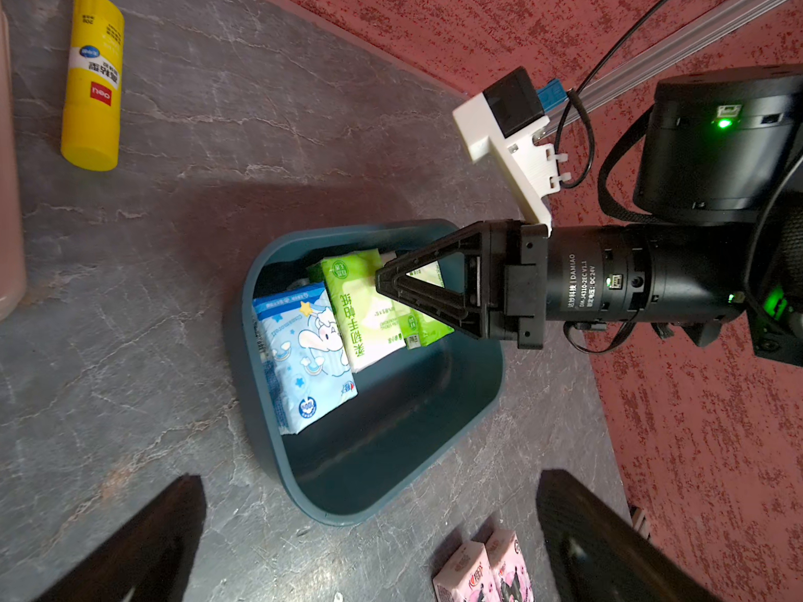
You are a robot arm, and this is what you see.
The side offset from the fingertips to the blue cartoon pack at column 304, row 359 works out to 0.04 meters to the left.
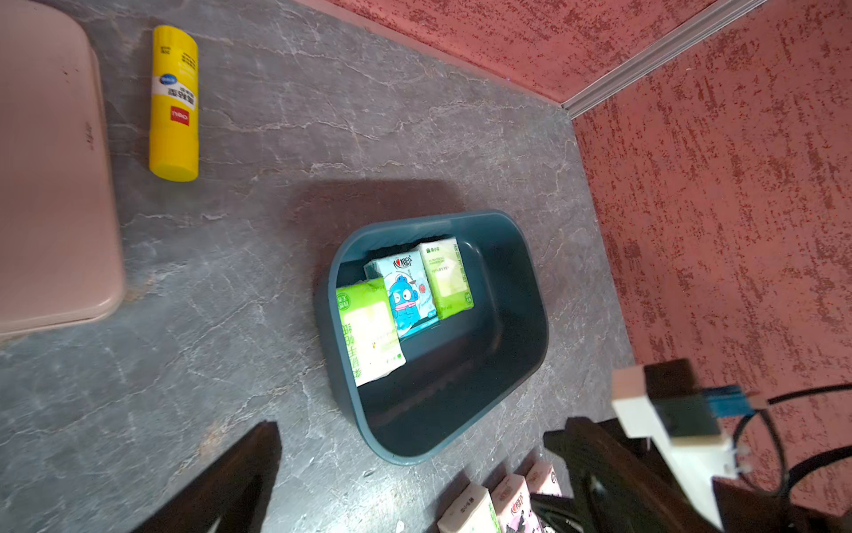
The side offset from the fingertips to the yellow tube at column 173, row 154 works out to 0.16 meters to the left.
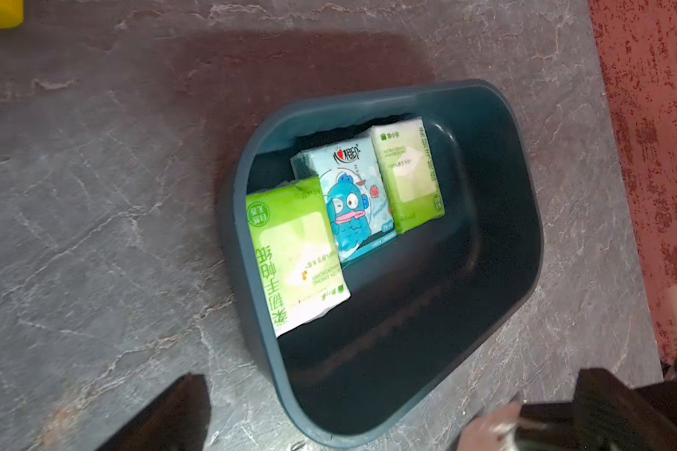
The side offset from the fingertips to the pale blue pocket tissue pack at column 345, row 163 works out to 0.03 meters to the left.
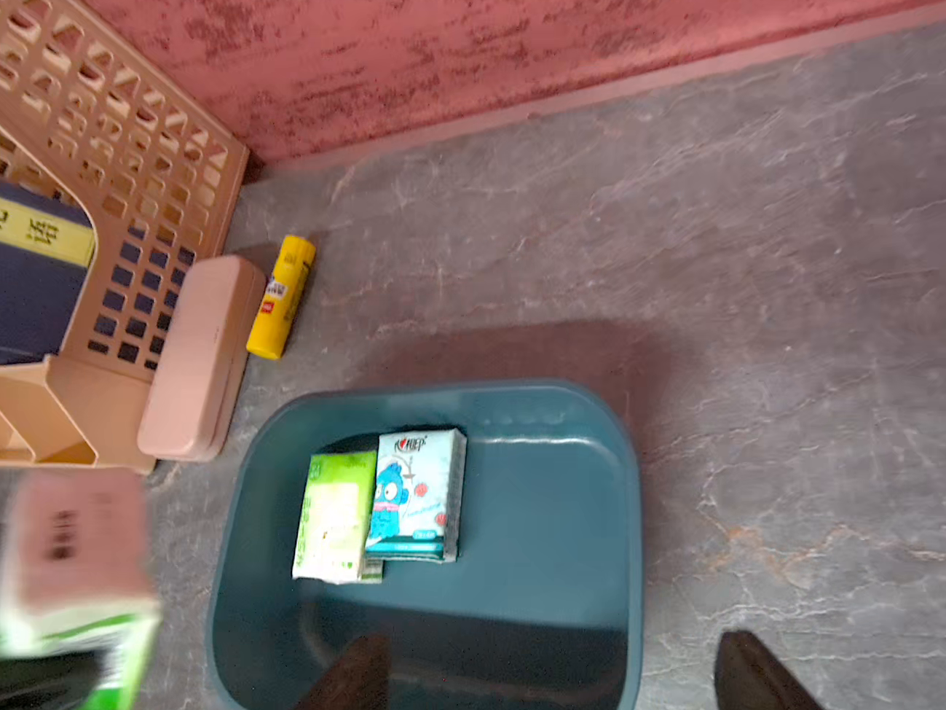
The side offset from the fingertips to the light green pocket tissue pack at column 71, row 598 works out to 0.12 meters to the left.
